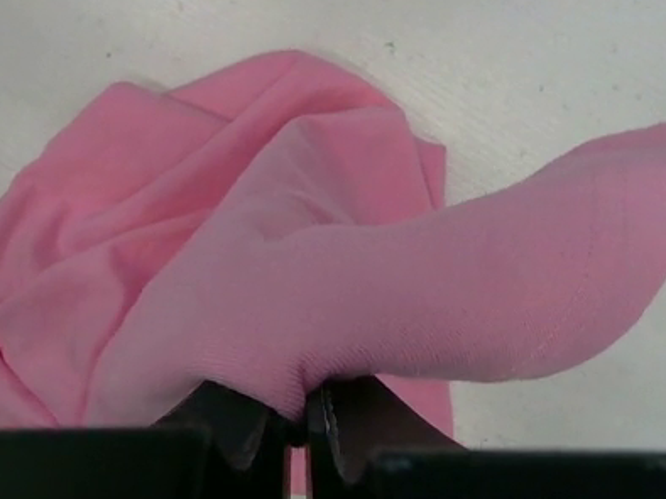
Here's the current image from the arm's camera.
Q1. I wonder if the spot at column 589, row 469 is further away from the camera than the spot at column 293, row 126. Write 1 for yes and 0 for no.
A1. 0

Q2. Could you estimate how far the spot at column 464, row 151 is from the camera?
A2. 376 millimetres

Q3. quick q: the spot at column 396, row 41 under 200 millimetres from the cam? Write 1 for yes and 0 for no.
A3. 0

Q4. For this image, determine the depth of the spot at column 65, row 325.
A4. 345 millimetres

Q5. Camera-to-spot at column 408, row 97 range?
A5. 371 millimetres

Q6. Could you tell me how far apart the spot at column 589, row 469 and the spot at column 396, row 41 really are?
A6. 356 millimetres

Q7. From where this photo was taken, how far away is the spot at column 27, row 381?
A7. 348 millimetres

